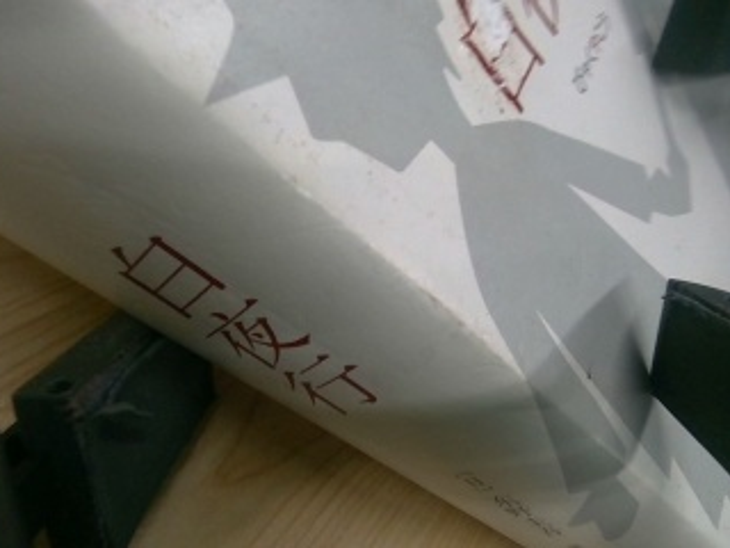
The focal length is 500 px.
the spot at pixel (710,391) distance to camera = 0.074 metres.
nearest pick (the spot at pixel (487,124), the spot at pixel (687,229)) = The spot at pixel (487,124).
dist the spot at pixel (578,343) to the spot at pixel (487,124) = 0.037 metres.
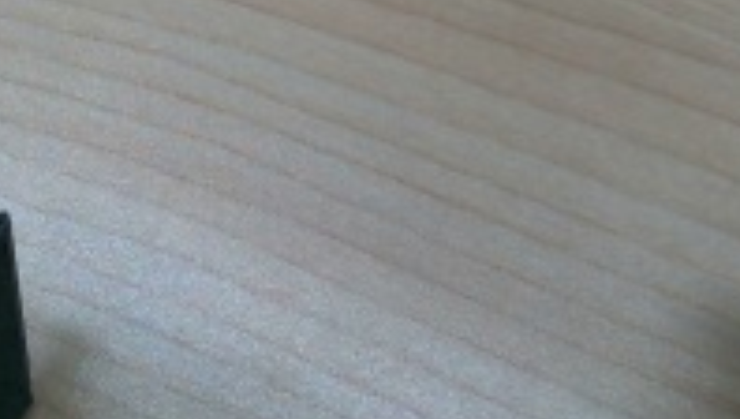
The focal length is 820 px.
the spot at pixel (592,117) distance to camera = 0.118 metres.
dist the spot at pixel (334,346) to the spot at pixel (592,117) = 0.050 metres.
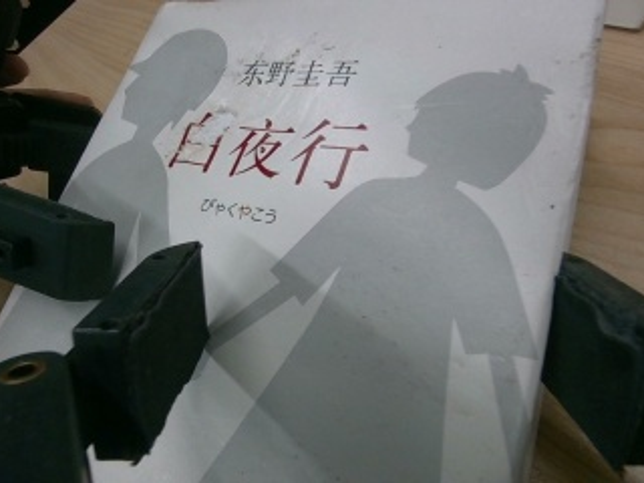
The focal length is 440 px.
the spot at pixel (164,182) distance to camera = 0.122 metres.
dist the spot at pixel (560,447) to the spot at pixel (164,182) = 0.125 metres.
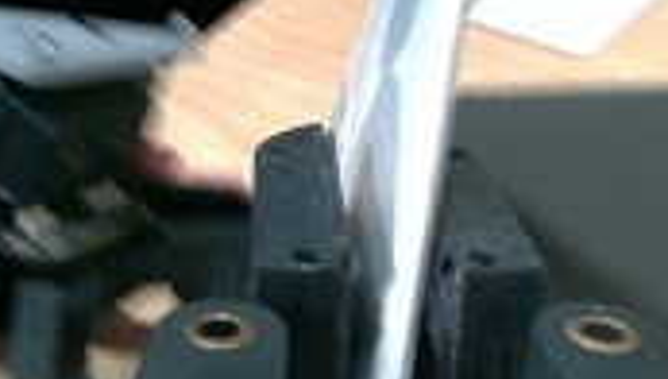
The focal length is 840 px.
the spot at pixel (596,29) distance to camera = 0.356 metres.
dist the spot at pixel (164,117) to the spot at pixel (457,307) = 0.456 metres.
